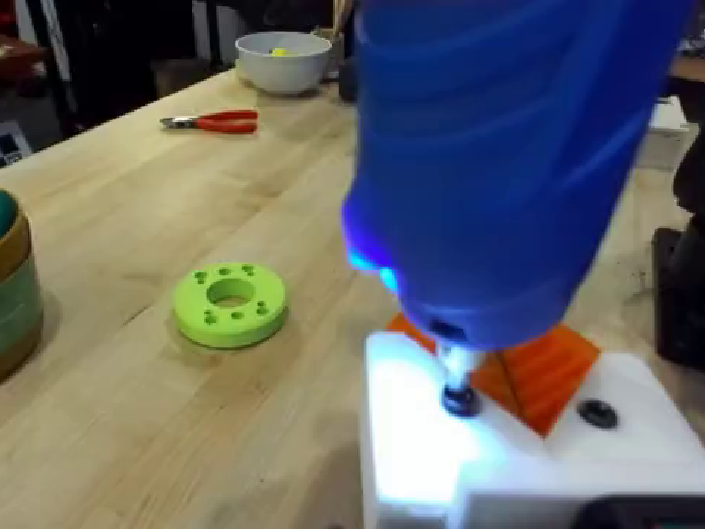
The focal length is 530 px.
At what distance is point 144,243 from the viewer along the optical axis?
0.51 m

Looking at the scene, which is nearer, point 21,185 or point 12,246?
point 12,246

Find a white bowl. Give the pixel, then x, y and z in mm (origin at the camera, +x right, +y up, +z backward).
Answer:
[282, 59], at (-104, 304, -796)

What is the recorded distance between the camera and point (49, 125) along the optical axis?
1773 millimetres

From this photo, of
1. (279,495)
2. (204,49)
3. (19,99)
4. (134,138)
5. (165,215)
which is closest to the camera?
(279,495)

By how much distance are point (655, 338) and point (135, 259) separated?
1.469 feet

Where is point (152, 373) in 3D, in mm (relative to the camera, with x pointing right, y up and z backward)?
(-142, -77, -374)

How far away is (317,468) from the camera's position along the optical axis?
32.1 cm

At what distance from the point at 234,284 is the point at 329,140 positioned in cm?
35.2

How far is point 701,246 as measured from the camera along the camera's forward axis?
42.6 cm

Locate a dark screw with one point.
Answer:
(458,397)

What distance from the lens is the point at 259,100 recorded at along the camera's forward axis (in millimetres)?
843

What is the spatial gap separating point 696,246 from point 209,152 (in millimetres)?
536

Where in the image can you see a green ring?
(229, 304)

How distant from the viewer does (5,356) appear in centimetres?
35.3

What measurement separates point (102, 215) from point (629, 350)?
1.651 feet

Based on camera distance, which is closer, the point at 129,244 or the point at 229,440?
the point at 229,440

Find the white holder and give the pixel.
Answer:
(638, 403)

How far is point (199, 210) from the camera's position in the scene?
0.56 metres

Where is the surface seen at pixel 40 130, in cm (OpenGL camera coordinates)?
(-103.0, 44.3, -174.6)

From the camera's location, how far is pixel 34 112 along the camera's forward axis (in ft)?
5.65
